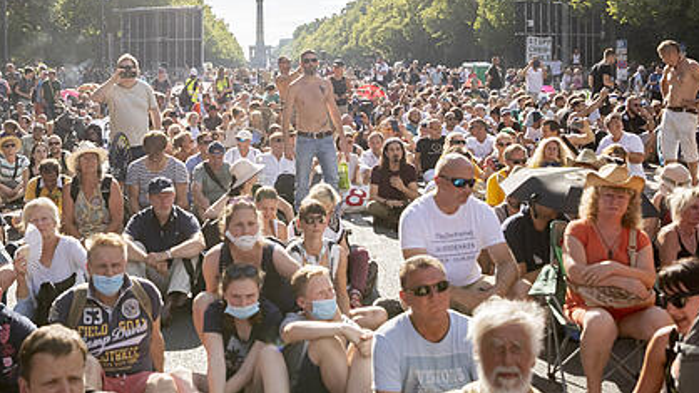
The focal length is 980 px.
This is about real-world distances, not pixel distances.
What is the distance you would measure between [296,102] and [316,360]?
6.91 metres

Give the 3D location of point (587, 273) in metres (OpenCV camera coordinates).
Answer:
(1.49, 0.48, 6.34)

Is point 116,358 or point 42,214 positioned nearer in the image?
point 116,358

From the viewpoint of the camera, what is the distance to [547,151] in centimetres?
992

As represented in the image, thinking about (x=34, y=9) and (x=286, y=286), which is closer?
(x=286, y=286)

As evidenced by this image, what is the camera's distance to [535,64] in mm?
30122

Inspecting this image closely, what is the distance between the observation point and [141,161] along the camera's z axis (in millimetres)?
10571

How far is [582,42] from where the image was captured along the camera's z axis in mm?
55857

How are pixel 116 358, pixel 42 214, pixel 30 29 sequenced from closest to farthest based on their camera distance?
pixel 116 358 < pixel 42 214 < pixel 30 29

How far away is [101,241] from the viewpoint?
5815 mm

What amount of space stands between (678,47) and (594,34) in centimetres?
4268

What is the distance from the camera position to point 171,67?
48.8m

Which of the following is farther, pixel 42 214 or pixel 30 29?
pixel 30 29

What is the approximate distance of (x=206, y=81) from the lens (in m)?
65.7

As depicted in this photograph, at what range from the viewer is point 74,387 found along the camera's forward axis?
3.76m

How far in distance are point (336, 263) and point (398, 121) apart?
12958 millimetres

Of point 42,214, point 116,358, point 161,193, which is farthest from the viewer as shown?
point 161,193

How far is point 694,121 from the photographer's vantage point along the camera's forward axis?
529 inches

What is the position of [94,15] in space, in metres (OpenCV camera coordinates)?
(-18.57, -13.16, 69.66)

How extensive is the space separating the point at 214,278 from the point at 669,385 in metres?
3.31

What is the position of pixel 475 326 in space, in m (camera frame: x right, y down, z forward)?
(0.47, 0.49, 3.77)

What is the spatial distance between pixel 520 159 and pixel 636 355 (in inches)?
197

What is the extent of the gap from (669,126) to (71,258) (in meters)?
9.01
